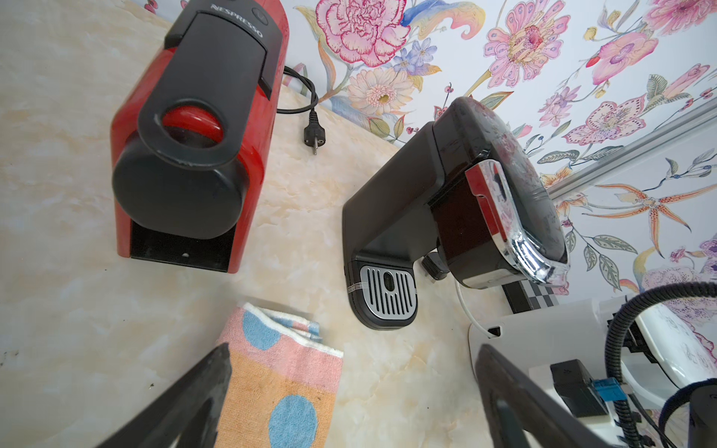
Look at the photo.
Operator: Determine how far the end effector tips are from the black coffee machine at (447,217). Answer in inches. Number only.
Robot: 8
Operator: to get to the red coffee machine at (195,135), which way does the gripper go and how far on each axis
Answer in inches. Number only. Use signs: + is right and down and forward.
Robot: -3, -3, 3
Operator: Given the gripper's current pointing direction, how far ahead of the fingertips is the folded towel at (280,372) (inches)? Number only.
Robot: 3
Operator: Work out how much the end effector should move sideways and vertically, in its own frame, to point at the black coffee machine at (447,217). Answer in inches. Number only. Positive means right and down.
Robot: 4, 1
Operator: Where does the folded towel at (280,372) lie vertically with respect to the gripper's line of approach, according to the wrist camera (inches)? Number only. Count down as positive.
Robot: 5
